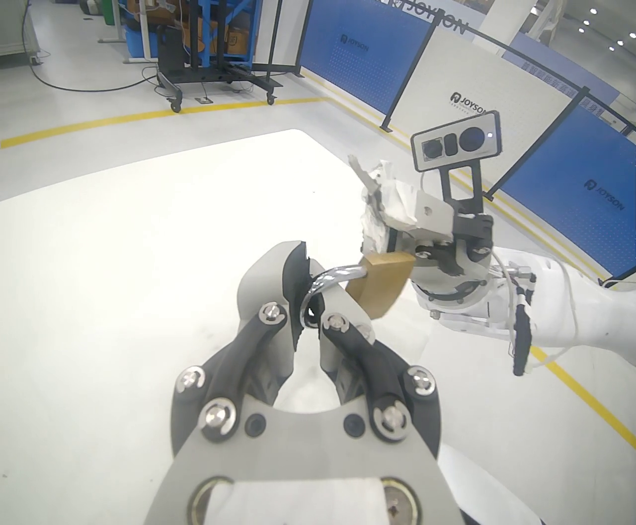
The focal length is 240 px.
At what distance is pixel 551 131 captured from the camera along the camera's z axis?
190.7 centimetres

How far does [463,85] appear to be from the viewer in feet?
7.175

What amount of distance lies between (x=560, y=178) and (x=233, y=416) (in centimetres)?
316.1

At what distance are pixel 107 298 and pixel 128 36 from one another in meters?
3.252

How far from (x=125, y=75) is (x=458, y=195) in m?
3.333

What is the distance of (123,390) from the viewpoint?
23.7 cm

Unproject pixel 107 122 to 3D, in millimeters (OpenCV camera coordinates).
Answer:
(-1363, -947, 1507)

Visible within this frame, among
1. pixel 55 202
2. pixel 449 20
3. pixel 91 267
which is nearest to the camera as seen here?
pixel 91 267

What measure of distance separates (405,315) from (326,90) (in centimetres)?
364.5

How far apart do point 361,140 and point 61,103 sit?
2.524m

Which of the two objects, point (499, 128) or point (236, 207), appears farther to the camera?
point (236, 207)

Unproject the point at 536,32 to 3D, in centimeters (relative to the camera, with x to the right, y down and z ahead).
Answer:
(211.6, -213.7, 186.6)

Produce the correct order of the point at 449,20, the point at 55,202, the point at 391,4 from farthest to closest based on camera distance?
the point at 391,4 → the point at 449,20 → the point at 55,202

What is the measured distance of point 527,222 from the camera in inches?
93.91

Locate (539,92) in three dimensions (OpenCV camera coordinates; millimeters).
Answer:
(1998, -1463, 1840)

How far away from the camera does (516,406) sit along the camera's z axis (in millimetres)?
1113

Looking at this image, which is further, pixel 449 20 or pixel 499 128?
pixel 449 20

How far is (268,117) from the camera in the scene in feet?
7.237

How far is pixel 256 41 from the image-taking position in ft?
8.371

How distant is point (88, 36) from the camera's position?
7.550 feet

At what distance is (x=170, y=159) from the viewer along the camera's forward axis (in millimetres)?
464

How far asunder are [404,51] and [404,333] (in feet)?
10.343
